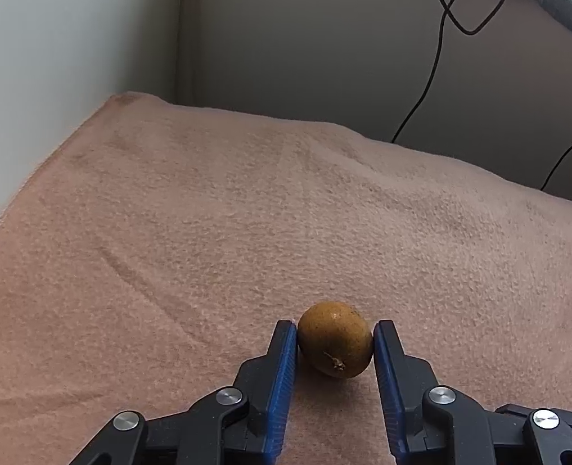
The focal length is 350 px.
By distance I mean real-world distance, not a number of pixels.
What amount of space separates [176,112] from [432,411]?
230mm

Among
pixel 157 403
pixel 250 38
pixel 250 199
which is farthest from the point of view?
pixel 250 38

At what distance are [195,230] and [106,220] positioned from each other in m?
0.046

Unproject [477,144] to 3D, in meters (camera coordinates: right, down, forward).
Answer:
(0.231, -0.110, 0.366)

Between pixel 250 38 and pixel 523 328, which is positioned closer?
pixel 523 328

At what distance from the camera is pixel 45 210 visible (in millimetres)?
149

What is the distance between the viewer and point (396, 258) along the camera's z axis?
6.54 inches

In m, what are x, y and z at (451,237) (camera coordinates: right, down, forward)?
(0.096, 0.003, 0.185)

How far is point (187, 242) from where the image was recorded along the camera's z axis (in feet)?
0.505

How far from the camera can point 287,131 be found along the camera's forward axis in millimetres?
226

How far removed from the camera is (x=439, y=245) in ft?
0.589

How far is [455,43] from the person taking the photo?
0.948 ft

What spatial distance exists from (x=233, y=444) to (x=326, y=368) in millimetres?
53

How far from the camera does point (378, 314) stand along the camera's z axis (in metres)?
0.144

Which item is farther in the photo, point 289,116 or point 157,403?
point 289,116

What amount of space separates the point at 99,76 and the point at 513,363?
31.0 cm

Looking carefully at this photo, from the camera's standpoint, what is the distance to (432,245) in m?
0.178

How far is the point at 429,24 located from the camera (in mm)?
281

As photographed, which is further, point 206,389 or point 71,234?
point 71,234

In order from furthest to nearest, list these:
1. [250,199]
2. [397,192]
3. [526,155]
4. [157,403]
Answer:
[526,155] → [397,192] → [250,199] → [157,403]

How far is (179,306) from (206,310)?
0.011m

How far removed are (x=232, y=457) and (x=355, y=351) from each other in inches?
2.28

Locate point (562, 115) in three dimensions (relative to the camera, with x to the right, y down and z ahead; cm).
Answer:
(34.3, -15.5, 31.6)
